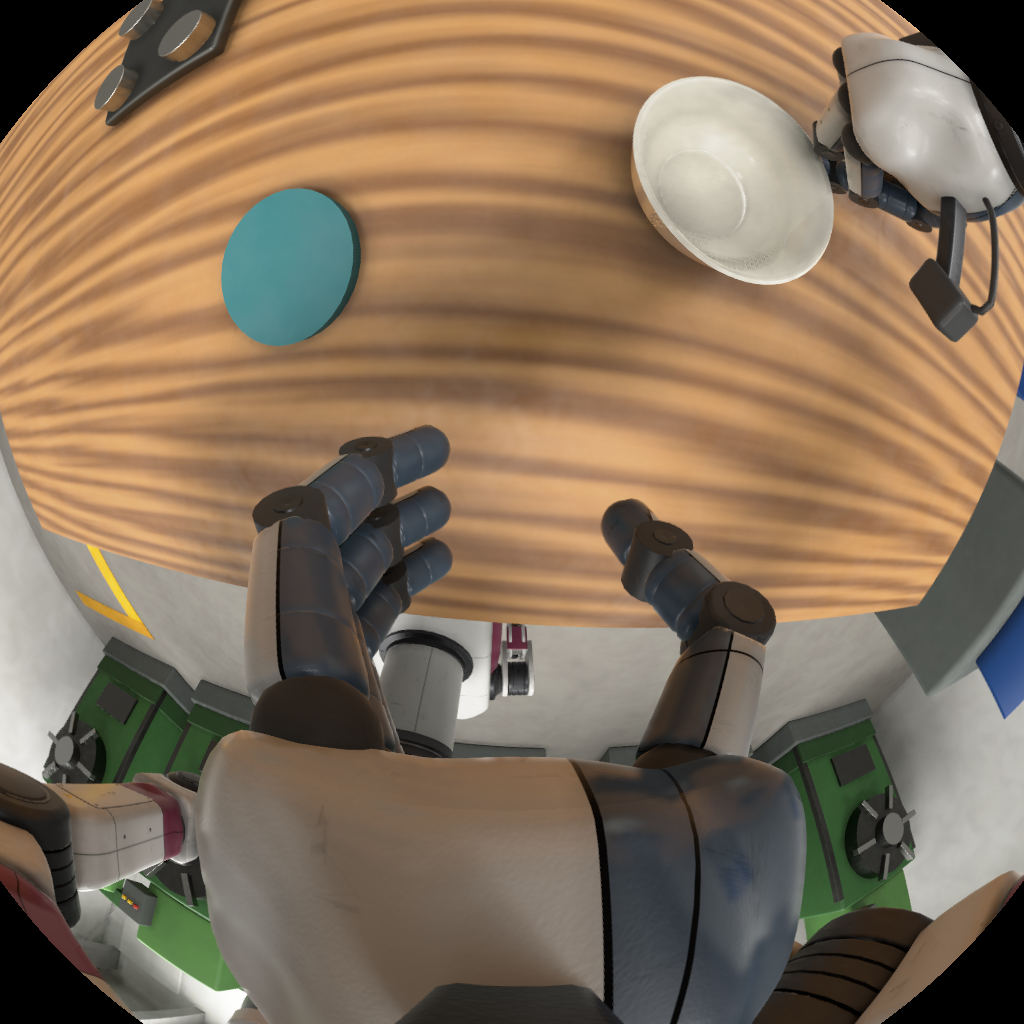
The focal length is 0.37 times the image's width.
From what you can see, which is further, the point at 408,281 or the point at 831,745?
the point at 831,745

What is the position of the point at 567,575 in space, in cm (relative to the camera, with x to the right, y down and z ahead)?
(4.7, 5.4, 32.0)

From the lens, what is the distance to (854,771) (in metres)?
1.657

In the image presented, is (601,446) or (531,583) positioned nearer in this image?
(601,446)

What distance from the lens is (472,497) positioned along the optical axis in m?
0.281

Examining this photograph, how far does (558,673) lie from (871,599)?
1.494 metres

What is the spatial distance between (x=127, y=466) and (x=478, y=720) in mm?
2129

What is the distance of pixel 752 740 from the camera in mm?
2339

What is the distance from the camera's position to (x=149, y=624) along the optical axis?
1.840 m

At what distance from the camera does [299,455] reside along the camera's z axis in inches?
10.44

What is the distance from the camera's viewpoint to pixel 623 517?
0.403 feet

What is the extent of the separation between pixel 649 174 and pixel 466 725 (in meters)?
2.406

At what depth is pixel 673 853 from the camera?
0.069 feet

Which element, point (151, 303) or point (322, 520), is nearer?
point (322, 520)

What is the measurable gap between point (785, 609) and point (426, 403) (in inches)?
16.72

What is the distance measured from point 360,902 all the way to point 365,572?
0.087 metres

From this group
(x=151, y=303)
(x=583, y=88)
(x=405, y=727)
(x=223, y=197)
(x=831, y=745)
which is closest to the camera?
(x=583, y=88)

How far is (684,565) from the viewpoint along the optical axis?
0.324ft

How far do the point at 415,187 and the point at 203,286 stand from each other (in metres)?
0.181

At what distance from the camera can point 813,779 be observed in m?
1.744

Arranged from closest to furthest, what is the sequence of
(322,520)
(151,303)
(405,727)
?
(322,520)
(151,303)
(405,727)

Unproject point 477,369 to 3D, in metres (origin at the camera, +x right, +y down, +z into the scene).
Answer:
(-0.022, -0.091, 0.230)

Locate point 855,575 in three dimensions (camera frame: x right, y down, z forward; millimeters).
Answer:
(411, 76, 319)
